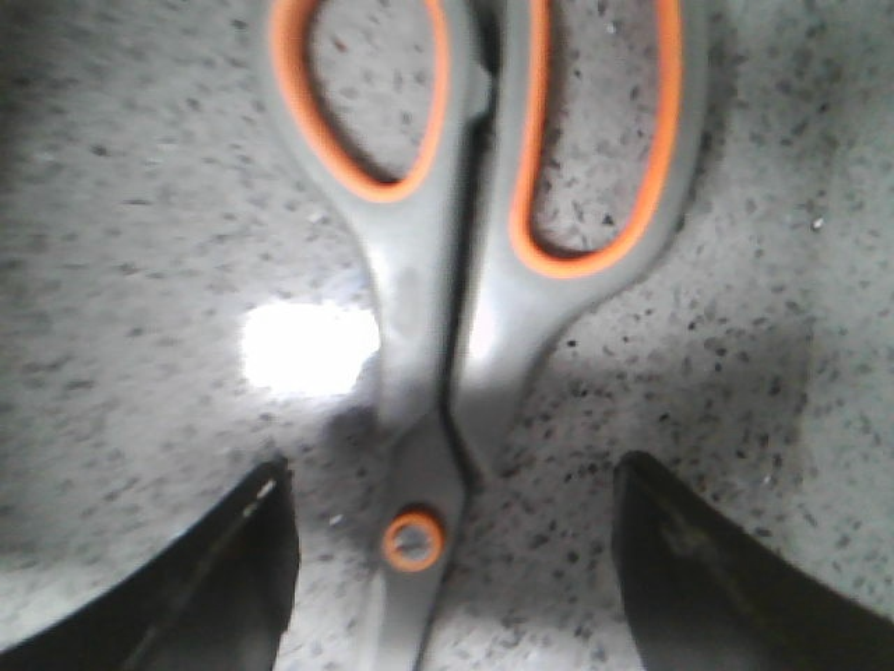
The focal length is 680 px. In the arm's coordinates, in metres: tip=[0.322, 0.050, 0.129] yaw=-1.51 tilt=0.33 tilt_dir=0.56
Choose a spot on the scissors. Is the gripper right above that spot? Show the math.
Scissors: pixel (472, 297)
Where the gripper would land: (465, 487)
Gap right in the picture ≈ 0.002 m
Gap up in the picture ≈ 0.036 m
Picture right, in the arm's axes = (cos(yaw), sin(yaw)) = (cos(-1.51), sin(-1.51)) = (0.061, -0.998)
Picture up, in the arm's axes = (-sin(yaw), cos(yaw)) = (0.998, 0.061)
Move = gap right × picture right + gap up × picture up = 0.002 × (0.061, -0.998) + 0.036 × (0.998, 0.061) = (0.036, 0.000) m
Target = tip + move = (0.322, 0.050) + (0.036, 0.000) = (0.358, 0.050) m
Distance to move = √(0.036² + 0.000²) = 0.036 m
Lined up (within 0.02 m)? 0.036 ≥ 0.02, so no
